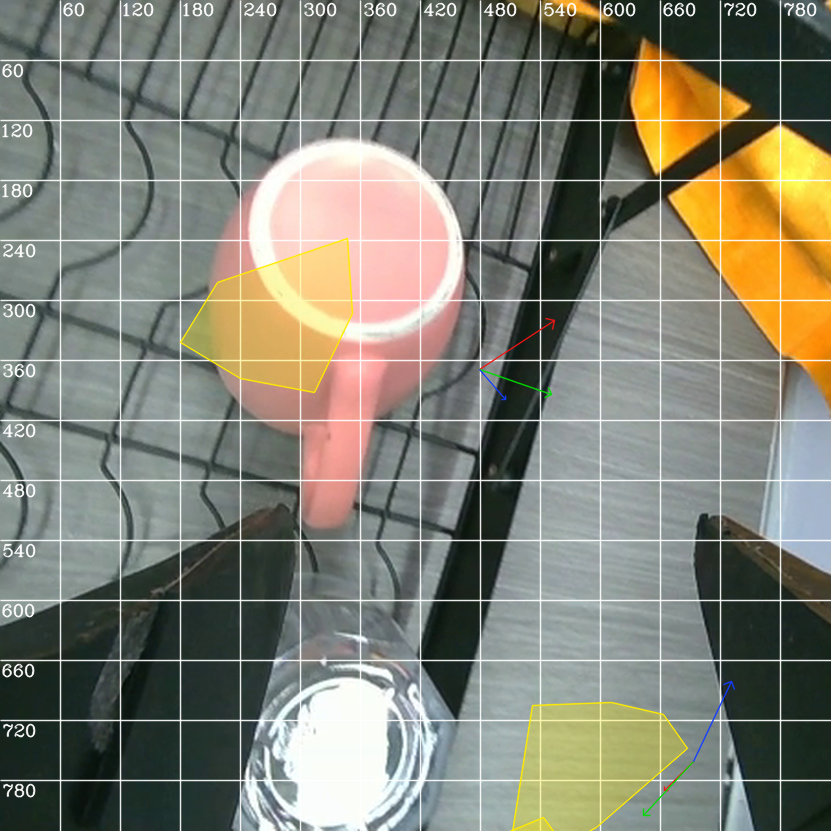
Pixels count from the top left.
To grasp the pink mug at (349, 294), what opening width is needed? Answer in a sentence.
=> I'd put it at 6.9 centimeters.
